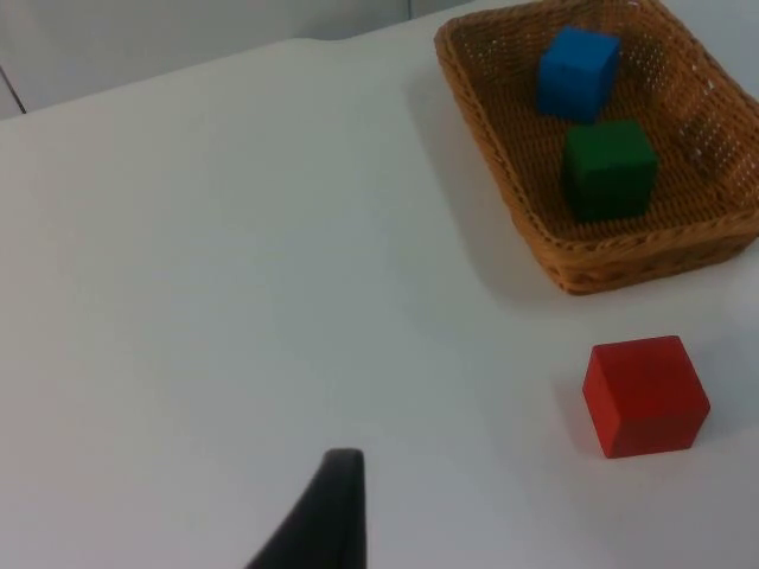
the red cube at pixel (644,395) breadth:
6.6 centimetres
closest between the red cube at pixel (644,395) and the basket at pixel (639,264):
the red cube
